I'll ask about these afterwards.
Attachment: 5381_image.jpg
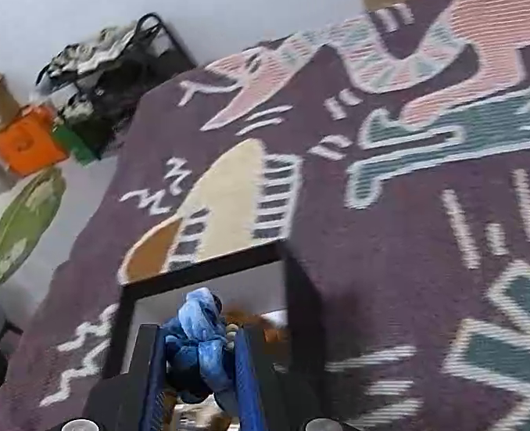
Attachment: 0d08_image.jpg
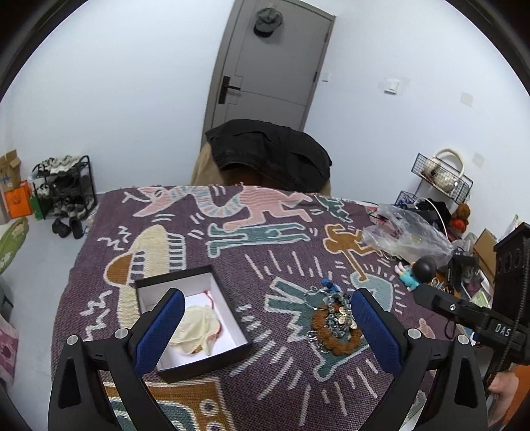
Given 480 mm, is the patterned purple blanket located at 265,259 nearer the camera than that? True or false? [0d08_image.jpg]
true
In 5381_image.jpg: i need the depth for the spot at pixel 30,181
2443 mm
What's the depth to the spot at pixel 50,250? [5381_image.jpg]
1898 mm
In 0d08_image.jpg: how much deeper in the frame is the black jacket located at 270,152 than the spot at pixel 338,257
274 mm
